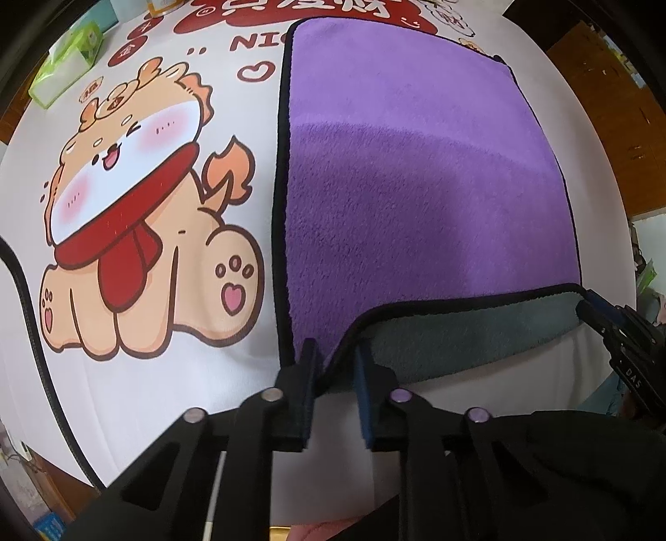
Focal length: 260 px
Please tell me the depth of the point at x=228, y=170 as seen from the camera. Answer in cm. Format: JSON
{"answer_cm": 13.5}
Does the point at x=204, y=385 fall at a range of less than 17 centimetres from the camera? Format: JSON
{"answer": true}
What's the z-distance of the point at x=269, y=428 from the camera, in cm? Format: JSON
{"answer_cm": 6.6}
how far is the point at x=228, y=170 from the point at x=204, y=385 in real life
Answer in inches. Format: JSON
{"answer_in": 5.0}
